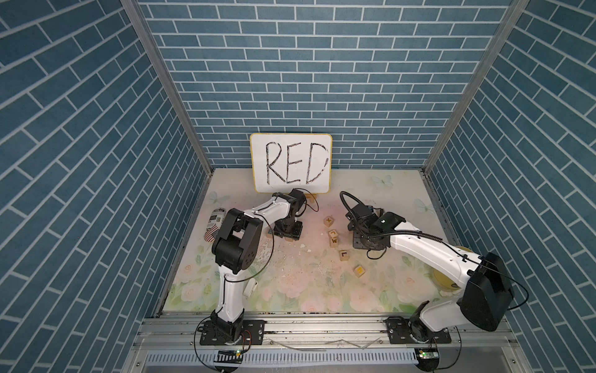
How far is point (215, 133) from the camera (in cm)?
109.3
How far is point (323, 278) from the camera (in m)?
0.872
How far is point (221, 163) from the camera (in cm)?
123.3
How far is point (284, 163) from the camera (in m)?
1.010
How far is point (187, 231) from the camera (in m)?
1.055
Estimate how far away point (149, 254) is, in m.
0.801
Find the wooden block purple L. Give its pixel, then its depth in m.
(344, 255), 0.902 m
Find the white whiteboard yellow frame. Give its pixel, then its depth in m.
(282, 163), 1.011 m
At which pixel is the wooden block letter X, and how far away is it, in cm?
(328, 221), 99.8 cm
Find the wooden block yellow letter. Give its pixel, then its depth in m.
(359, 270), 0.860 m
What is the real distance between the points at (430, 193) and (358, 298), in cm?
68.7
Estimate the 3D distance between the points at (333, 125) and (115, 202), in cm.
85.2
